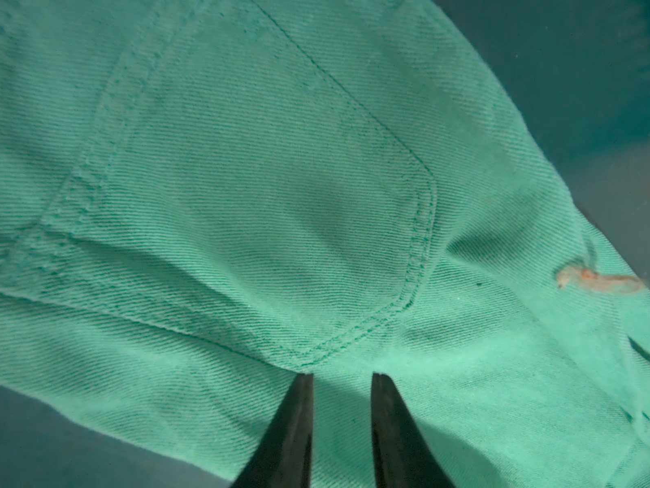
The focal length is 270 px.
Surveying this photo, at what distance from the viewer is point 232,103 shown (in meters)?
0.106

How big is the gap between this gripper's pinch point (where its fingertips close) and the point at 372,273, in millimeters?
49

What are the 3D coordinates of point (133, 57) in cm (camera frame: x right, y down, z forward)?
(-6.6, -6.0, 9.9)

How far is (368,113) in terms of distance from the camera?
11.4 cm

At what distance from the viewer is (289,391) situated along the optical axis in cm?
8.5

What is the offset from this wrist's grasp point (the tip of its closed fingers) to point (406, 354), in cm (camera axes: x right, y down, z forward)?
(3.5, 0.5, 4.5)

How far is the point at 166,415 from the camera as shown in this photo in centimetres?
12.5

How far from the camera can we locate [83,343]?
113 millimetres

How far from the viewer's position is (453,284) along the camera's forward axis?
13.6 cm

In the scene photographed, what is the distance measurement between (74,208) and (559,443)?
0.284m

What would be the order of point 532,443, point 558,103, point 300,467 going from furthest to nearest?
1. point 532,443
2. point 558,103
3. point 300,467

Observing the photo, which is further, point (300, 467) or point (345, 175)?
point (345, 175)

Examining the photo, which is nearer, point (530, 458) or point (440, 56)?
point (440, 56)

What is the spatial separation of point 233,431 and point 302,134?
12.6cm

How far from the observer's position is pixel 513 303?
142 mm

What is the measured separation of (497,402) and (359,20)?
199mm

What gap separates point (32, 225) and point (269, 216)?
0.080 m

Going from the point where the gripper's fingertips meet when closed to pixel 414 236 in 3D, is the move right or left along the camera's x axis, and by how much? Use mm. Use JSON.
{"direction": "right", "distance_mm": 34}

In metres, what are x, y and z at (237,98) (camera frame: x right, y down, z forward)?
(-0.033, -0.052, 0.106)

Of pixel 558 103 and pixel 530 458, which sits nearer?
pixel 558 103

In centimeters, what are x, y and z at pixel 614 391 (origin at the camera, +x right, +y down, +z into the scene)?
(18.8, 8.9, 16.3)

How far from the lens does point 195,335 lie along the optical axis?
123mm

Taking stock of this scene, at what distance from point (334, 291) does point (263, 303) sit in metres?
0.033

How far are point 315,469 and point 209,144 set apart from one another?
147mm

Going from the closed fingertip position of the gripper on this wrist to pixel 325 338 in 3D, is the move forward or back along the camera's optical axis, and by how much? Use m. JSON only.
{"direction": "forward", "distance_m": 0.038}

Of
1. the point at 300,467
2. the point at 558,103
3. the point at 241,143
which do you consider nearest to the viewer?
the point at 300,467

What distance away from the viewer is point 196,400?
0.412 ft
